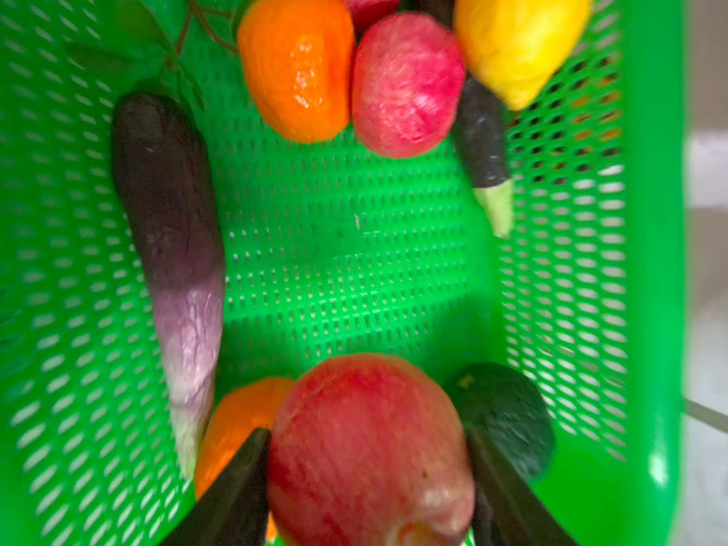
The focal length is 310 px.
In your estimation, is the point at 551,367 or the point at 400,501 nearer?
the point at 400,501

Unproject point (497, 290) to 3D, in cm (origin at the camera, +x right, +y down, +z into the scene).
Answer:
(9.0, 1.1, 20.2)

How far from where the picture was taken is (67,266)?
0.12m

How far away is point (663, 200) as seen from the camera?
0.406 ft

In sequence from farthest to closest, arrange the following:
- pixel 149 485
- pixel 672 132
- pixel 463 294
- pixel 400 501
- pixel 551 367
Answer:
pixel 463 294, pixel 551 367, pixel 149 485, pixel 672 132, pixel 400 501

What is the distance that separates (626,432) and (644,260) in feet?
0.26

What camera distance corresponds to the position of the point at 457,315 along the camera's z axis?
0.21 metres

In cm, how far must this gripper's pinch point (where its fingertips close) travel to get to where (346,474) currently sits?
2.8

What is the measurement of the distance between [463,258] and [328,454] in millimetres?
163

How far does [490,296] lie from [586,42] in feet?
0.44

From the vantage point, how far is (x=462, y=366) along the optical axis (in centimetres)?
21.4

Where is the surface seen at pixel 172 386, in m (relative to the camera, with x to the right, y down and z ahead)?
(-0.095, 0.053, 0.153)

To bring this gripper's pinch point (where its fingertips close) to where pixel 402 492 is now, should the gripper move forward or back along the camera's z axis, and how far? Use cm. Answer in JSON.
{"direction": "back", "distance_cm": 2.8}

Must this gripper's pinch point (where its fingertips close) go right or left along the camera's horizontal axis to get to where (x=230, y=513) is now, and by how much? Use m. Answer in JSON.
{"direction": "left", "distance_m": 0.029}

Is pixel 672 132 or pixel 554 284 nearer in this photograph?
pixel 672 132

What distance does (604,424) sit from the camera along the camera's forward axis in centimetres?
15.1

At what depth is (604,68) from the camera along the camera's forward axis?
128mm

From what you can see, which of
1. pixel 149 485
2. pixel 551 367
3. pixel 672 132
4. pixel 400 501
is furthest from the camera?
pixel 551 367

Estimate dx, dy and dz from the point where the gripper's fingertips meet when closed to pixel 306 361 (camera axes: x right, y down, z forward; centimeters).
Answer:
(-3.7, 0.1, 9.7)

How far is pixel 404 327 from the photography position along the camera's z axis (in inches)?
7.96

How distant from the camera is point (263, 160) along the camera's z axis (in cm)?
17.5

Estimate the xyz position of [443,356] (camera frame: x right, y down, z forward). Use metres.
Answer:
(0.055, 0.054, 0.210)

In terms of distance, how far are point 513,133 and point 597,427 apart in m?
0.15

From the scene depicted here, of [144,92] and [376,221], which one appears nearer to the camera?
[144,92]

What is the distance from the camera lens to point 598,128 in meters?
0.13

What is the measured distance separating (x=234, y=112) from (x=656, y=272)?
0.22 metres

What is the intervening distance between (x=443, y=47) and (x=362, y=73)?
0.120 ft
